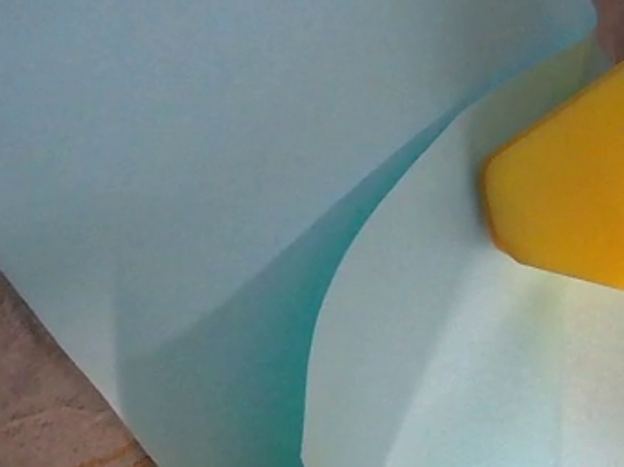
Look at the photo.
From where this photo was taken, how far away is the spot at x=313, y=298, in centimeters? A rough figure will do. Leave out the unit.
10
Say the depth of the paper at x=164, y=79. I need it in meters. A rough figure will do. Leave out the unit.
0.09
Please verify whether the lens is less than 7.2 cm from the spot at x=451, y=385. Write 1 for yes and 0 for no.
0
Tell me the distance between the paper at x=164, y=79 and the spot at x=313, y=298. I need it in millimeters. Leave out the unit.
34
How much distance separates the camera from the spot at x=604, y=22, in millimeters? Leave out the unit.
125
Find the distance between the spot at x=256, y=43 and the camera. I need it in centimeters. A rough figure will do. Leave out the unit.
10
